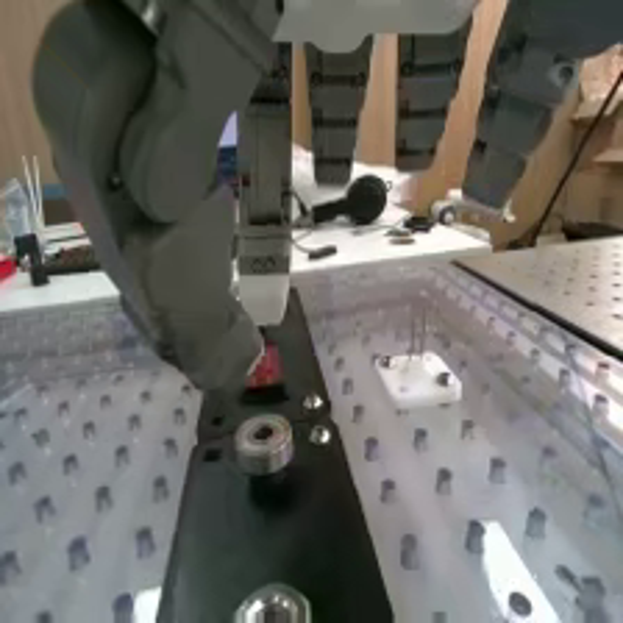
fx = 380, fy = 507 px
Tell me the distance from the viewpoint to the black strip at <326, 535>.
The depth is 132 mm.
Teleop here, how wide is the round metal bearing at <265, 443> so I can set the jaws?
Roughly 23 mm.
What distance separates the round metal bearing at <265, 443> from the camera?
It's 147 mm away.
